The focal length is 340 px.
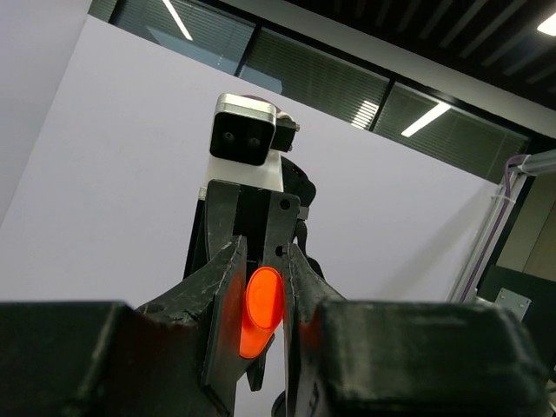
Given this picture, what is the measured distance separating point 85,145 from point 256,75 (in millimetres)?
2623

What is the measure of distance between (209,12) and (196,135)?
9.814ft

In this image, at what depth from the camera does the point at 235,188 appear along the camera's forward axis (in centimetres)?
21.5

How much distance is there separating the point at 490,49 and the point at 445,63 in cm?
35.0

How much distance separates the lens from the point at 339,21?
10.107ft

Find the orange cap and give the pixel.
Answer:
(262,305)

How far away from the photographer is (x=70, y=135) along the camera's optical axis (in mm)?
777

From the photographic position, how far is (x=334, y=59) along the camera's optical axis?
3086 millimetres

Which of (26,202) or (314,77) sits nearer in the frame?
(26,202)

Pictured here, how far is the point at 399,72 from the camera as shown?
9.999 ft

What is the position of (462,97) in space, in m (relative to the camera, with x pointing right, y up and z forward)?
(1.642, 1.014, 3.008)

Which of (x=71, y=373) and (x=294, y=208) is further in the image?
(x=294, y=208)

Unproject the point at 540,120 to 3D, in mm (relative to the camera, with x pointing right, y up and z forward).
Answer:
(2306, 801, 2959)

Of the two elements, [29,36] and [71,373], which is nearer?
[71,373]

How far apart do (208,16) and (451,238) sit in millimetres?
3276

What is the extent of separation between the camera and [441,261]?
2.287ft

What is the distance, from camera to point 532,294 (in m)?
0.530

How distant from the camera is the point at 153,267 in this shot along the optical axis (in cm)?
77.0
